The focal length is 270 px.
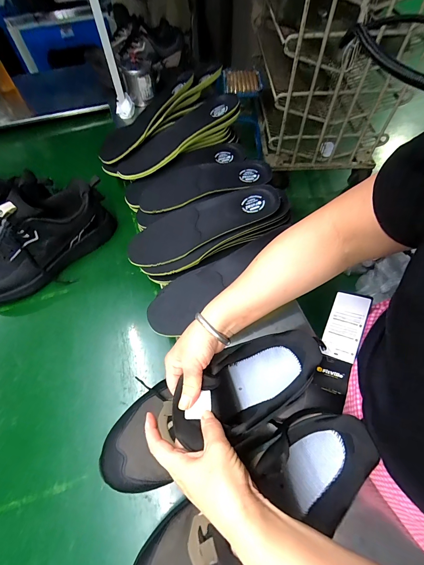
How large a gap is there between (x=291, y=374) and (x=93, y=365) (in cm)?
34.5

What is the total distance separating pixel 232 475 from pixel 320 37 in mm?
1564

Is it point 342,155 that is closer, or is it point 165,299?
point 165,299

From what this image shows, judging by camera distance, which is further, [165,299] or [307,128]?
[307,128]

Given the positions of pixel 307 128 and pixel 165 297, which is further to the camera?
pixel 307 128

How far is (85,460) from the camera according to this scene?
1.363 ft

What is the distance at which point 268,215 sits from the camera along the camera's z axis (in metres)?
0.468

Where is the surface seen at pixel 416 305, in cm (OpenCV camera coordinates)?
(14.4, 1.6, 19.0)

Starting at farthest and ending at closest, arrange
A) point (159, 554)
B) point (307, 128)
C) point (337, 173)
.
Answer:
point (337, 173) → point (307, 128) → point (159, 554)

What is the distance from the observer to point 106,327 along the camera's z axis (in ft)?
1.720

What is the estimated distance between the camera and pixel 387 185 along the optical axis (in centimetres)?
23.0

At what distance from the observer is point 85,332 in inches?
20.39

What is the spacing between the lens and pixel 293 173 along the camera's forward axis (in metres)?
1.709

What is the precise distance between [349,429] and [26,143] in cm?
137.2

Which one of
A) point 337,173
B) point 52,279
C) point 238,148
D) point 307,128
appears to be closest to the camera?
point 52,279

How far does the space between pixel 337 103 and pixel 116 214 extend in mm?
1297

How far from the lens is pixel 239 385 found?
1.348 ft

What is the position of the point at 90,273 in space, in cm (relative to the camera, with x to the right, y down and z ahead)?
(-26.5, -1.9, 58.5)

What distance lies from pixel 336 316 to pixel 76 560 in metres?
0.515

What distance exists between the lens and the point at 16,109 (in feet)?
3.468

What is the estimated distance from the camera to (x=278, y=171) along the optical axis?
1684 mm

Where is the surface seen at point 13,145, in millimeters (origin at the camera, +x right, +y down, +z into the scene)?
(-785, -541, 1064)

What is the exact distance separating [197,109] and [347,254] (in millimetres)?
648
